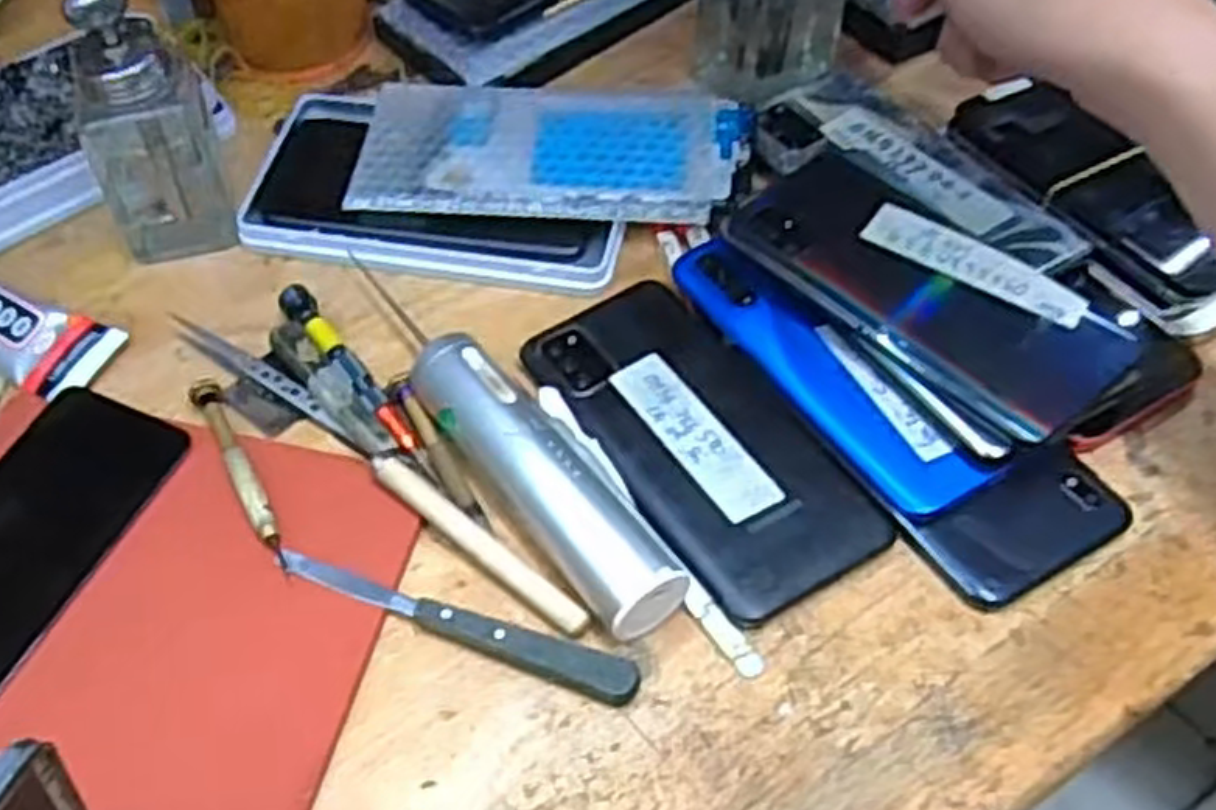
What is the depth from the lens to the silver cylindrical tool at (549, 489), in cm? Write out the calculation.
Edge pixels: (427, 341), (664, 623)
True size parallel to the image plane ≈ 14.1 cm
Size in pixels = √((664 - 427)² + (623 - 341)²) = 368 px
Focal length ≈ 1100 px
Depth = focal length · true size / size in pixels = 1100 · 14.1 / 368 = 42.1 cm
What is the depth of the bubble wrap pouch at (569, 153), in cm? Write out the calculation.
Edge pixels: (362, 146), (746, 159)
True size parallel to the image plane ≈ 18.0 cm
Size in pixels = √((746 - 362)² + (159 - 146)²) = 384 px
Depth = focal length · true size / size in pixels = 1100 · 18.0 / 384 = 51.6 cm
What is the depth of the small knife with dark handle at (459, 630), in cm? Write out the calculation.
Edge pixels: (282, 570), (638, 689)
True size parallel to the image plane ≈ 13.8 cm
Size in pixels = √((638 - 282)² + (689 - 570)²) = 375 px
Depth = focal length · true size / size in pixels = 1100 · 13.8 / 375 = 40.5 cm
